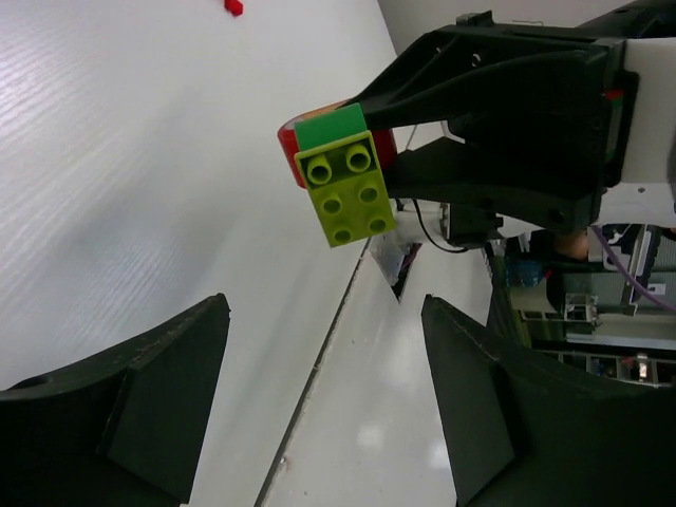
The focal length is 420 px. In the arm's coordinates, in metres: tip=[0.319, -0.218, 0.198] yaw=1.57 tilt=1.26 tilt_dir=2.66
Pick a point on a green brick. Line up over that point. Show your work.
Green brick: at (345, 121)
Spot straight below the gripper: (78, 308)
Gap right in the image ~ 0.025 m
Gap up in the image ~ 0.081 m
Image right, in the arm's axes = (cos(yaw), sin(yaw)) = (cos(1.57), sin(1.57)) = (0.001, 1.000)
Image up, in the arm's axes = (-sin(yaw), cos(yaw)) = (-1.000, 0.001)
Move = gap right * image right + gap up * image up = 0.025 * (0.001, 1.000) + 0.081 * (-1.000, 0.001) = (-0.081, 0.025) m
Target = tip + move = (0.319, -0.218) + (-0.081, 0.025) = (0.238, -0.193) m
Length of the move = sqrt((-0.081)**2 + 0.025**2) = 0.085 m
Lined up already (within 0.02 m)? 0.085 >= 0.02, so no
